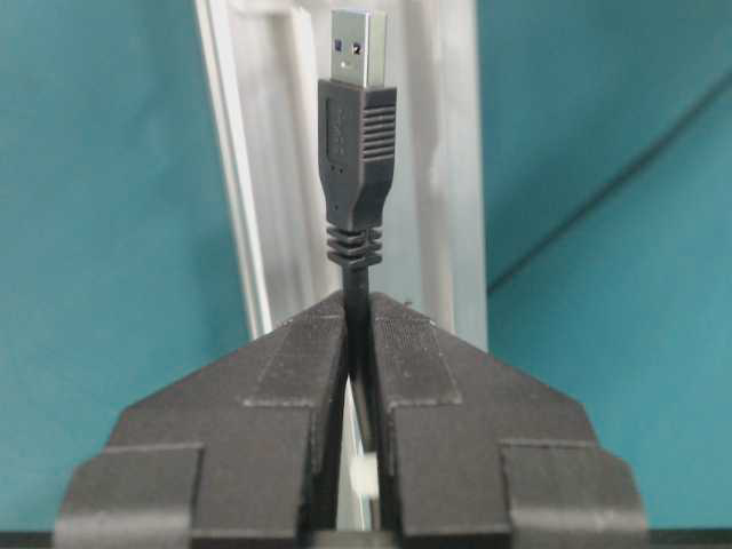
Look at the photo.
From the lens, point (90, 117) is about 0.174 m away.
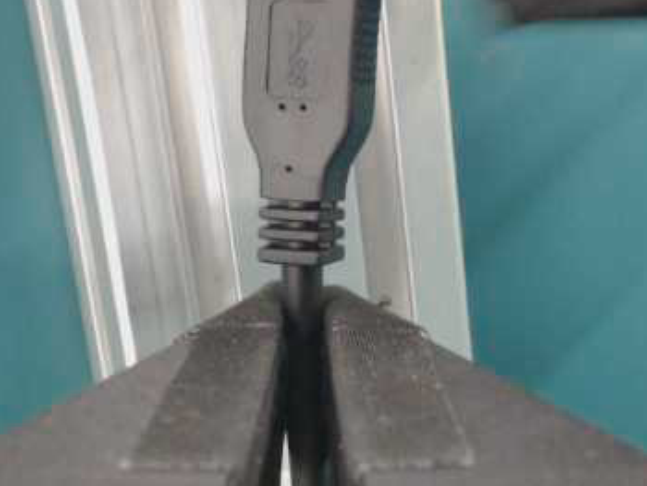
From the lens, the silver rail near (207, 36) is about 0.174 m away.
